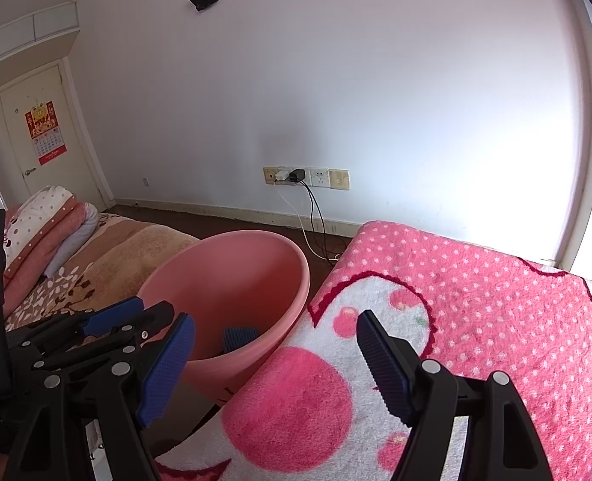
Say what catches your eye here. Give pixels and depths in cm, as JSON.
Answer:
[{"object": "pink blanket", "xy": [494, 298], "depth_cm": 22.0}]

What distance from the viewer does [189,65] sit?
1.059 metres

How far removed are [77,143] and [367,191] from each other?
3051 millimetres

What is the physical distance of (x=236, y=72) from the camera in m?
0.983

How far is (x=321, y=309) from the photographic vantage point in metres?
0.249

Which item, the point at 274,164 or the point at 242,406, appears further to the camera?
the point at 274,164

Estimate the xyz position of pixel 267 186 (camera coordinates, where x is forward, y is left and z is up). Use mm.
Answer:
(1304, 142, 270)

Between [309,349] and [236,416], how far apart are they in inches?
3.39

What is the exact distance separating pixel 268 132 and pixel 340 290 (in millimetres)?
1009

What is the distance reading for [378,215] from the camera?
3.522ft

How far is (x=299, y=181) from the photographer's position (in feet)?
3.607

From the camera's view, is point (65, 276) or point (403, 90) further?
point (403, 90)

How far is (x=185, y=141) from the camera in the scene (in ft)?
4.617

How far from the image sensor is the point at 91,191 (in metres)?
2.358

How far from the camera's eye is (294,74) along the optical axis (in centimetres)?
88.0

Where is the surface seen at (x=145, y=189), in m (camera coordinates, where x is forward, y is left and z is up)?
(2.035, 1.323, 0.459)

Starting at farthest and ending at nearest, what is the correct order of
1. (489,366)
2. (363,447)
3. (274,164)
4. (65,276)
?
(274,164) → (65,276) → (489,366) → (363,447)

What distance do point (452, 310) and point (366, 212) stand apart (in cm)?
90.2
